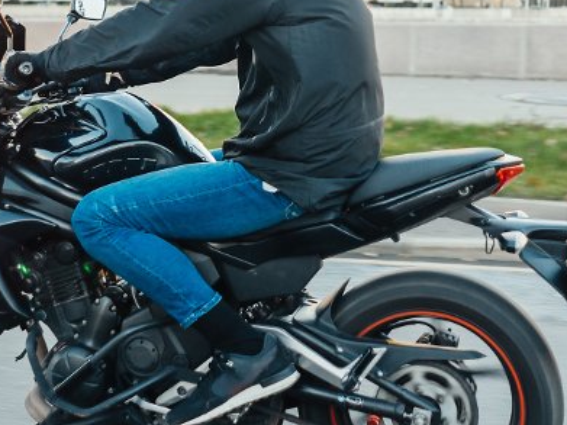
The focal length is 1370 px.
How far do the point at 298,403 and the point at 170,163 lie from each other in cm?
70

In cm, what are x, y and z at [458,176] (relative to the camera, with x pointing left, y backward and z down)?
(-43, -339, -9)

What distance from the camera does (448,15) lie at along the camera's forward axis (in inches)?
1165

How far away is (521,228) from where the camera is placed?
3.48m

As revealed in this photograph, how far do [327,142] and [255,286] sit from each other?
424 mm

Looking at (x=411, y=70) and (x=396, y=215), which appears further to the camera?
(x=411, y=70)

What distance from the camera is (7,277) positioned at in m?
3.66

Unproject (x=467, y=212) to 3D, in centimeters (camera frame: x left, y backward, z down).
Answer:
(-46, -346, 0)

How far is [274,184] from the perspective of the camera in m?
3.42

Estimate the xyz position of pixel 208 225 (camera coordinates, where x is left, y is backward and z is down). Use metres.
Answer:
(0.19, -3.46, 0.03)

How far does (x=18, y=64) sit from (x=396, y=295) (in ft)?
3.67

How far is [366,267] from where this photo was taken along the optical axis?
7.06m

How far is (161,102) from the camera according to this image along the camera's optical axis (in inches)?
604

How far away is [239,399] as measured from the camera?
348 centimetres

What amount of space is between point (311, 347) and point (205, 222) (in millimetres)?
420

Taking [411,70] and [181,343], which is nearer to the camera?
[181,343]

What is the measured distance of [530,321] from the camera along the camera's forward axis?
11.6 ft

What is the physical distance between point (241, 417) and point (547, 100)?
12.7 meters

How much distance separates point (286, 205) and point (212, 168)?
0.70ft

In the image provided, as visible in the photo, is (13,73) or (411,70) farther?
(411,70)

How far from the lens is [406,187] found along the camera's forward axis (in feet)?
11.1
